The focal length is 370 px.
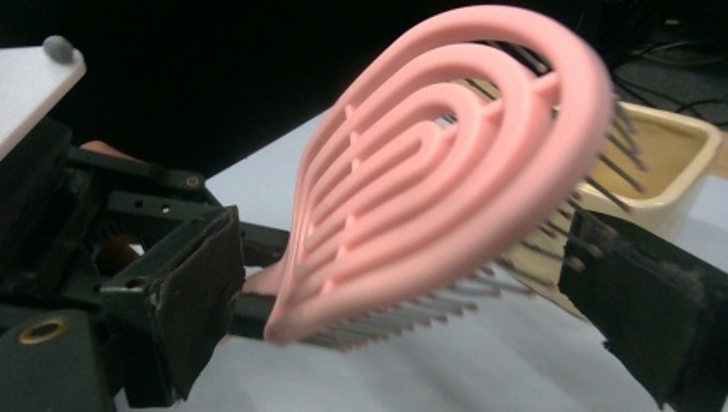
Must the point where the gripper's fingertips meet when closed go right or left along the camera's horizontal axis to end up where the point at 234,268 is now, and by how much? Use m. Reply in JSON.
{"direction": "left", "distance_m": 0.043}

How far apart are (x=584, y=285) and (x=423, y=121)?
6.4 centimetres

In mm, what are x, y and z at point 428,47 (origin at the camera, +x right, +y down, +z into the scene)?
(13, -33, 77)

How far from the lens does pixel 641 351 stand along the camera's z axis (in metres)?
0.081

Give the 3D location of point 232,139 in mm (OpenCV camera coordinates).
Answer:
(-361, -181, 1030)

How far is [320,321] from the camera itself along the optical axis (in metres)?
0.075

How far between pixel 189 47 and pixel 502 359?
2.988ft

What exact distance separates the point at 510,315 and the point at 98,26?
903 mm

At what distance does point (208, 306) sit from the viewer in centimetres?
8.6

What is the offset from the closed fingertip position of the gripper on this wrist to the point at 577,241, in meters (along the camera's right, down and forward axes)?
(0.047, 0.003, -0.015)

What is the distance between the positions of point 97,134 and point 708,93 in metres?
1.942

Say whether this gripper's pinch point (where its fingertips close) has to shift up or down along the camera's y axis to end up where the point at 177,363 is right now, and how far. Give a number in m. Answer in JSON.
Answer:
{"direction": "down", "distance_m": 0.025}

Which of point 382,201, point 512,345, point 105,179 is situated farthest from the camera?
point 512,345

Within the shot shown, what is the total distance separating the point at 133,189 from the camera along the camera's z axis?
152 mm

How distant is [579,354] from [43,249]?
0.880 feet

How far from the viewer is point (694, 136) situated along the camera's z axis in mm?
193

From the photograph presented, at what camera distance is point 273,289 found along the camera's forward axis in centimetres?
13.9

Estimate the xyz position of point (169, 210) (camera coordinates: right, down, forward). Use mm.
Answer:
(-78, 2, 149)

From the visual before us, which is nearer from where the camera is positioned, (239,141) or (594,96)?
(594,96)

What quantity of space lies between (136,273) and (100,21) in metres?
0.904

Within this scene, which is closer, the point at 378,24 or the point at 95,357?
the point at 95,357

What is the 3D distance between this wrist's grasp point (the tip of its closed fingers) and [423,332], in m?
0.174

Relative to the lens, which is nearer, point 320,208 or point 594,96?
point 594,96

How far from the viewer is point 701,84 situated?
139.1 cm

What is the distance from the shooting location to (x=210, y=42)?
2.867ft

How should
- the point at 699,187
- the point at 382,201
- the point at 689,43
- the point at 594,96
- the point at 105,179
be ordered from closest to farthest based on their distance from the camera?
the point at 594,96, the point at 382,201, the point at 105,179, the point at 699,187, the point at 689,43

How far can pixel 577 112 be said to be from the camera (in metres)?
0.048
